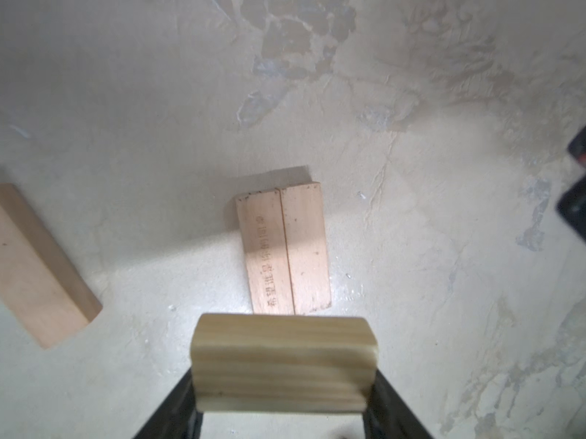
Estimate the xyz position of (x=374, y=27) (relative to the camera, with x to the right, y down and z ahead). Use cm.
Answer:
(5.0, -11.1, 15.0)

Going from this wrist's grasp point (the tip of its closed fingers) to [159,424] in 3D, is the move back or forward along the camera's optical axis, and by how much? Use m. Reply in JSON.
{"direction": "back", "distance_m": 0.032}

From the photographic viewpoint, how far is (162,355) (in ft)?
0.497

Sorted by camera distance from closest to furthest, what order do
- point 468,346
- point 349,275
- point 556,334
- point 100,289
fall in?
point 100,289 < point 349,275 < point 468,346 < point 556,334

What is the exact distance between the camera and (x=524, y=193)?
0.206 metres

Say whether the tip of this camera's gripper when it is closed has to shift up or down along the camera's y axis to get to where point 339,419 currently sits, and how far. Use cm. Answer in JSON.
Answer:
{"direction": "down", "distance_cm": 9.6}

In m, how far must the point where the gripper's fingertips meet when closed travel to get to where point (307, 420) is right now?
0.131

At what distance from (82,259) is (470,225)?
0.262m

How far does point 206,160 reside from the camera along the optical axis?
0.138 m

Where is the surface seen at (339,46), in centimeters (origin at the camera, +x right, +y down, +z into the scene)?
(2.8, -9.8, 14.7)

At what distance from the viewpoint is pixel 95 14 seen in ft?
0.372

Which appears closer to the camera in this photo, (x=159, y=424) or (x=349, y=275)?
(x=159, y=424)

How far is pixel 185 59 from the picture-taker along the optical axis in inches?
5.00

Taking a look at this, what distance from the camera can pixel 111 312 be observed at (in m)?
0.139

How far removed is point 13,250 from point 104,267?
0.120ft

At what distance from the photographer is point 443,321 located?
20.7 centimetres

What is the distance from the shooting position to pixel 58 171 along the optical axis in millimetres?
121

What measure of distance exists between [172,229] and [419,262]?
0.570ft

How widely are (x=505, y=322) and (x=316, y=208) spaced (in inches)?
8.27

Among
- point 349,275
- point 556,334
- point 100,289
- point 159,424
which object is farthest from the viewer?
point 556,334

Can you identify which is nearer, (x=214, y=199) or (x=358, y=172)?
(x=214, y=199)

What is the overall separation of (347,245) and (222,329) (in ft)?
0.362

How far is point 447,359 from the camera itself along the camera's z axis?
21.5cm

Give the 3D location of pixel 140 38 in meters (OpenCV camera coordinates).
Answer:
(-0.078, -0.087, 0.120)

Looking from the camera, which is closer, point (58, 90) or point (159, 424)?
point (159, 424)

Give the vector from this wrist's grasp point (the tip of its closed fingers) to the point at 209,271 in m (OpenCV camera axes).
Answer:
(-0.047, -0.019, 0.054)

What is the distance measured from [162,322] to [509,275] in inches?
10.70
